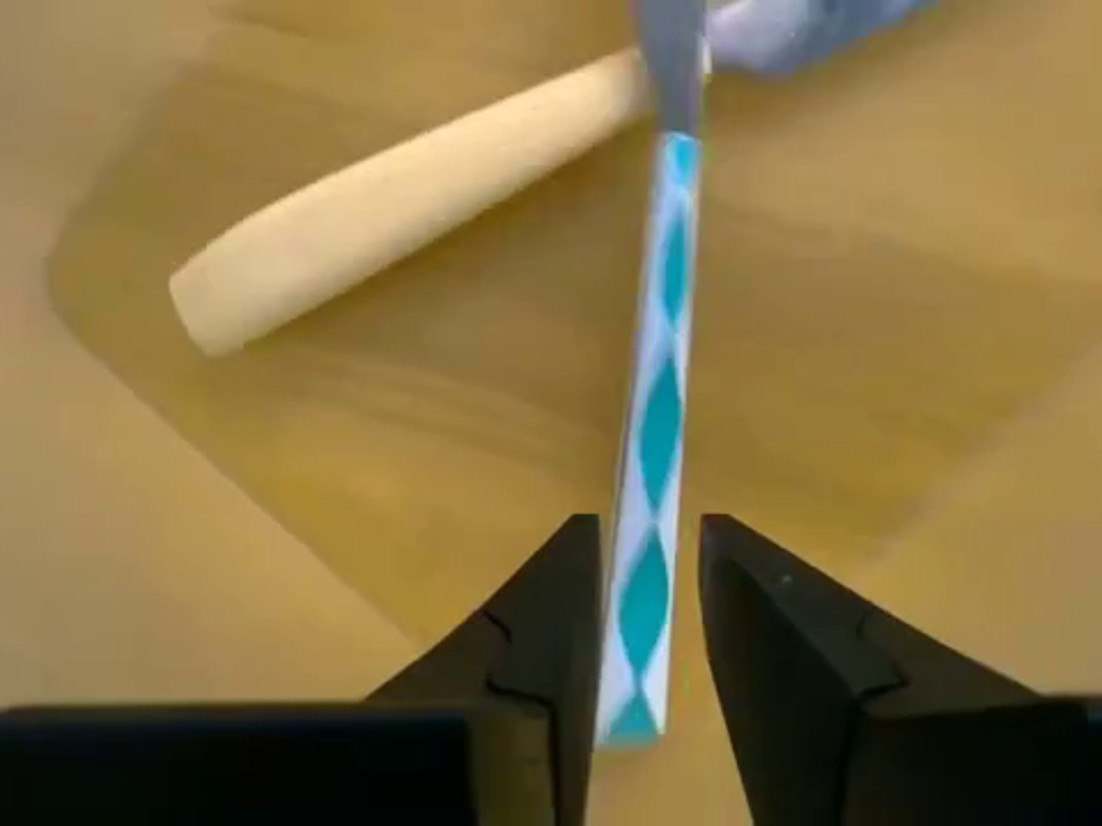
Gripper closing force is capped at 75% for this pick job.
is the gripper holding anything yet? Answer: Nothing clearly gripped, jaws look open
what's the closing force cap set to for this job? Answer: The closing force is capped at 75%.
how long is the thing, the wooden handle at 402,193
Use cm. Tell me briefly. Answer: The longest measurement of the wooden handle at 402,193 is around 9.6 cm.
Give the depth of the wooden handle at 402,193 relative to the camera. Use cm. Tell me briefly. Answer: The range from the camera to the wooden handle at 402,193 is 13.2 cm.
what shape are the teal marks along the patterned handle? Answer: Elongated pointed diamonds
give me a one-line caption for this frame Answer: Two utensils, one with a plain wooden handle and one with a teal and white handle, lie crossed on a brown surface in front of a black gripper.
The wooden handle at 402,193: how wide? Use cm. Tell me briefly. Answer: In reality, the wooden handle at 402,193 is 1.8 cm wide.
